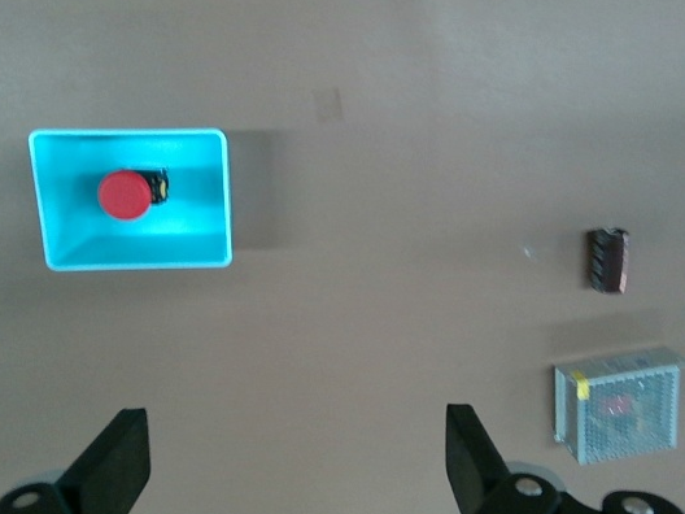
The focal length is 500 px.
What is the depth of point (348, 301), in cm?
49.5
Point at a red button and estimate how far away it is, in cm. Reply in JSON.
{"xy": [125, 195], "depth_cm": 37.3}
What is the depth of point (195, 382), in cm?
49.9
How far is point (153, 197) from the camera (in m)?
0.403
